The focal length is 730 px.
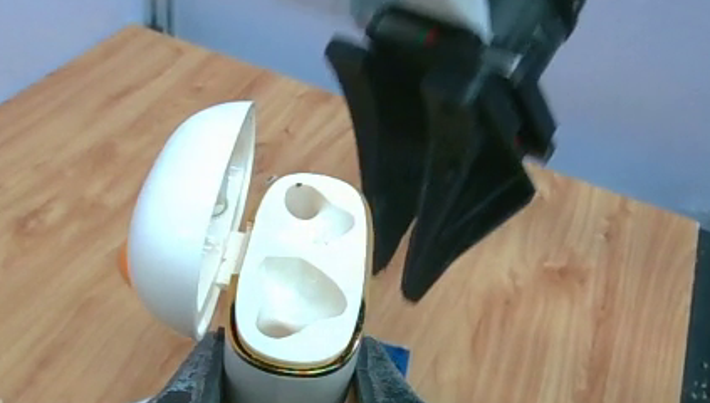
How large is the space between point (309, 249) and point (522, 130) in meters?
0.22

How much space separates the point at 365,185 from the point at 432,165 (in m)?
0.04

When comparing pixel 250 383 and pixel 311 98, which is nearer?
pixel 250 383

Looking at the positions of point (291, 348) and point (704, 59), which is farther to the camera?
point (704, 59)

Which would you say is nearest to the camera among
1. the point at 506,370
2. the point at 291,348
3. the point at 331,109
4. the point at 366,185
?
the point at 291,348

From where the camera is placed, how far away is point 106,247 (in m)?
0.61

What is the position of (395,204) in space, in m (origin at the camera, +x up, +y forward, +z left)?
(-0.002, 0.352, -0.018)

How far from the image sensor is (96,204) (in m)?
0.65

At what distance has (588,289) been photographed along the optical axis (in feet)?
2.20

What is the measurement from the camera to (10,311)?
541 mm

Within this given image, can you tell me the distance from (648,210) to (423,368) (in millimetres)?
355

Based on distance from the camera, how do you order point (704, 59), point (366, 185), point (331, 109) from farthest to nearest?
point (331, 109)
point (704, 59)
point (366, 185)

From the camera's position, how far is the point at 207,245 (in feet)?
0.35

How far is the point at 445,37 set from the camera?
287 millimetres

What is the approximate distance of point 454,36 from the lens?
28.7 cm

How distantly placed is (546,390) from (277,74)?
497 mm

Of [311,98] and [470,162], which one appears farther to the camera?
[311,98]

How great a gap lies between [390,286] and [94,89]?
1.346ft

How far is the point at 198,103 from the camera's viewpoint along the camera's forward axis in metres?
0.81

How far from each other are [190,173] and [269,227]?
0.076ft

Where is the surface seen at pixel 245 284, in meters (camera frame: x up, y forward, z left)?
(-0.013, 0.116, 0.018)

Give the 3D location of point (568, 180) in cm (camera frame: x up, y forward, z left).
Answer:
(2.1, 80.5, -22.7)

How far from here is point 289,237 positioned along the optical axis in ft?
0.41
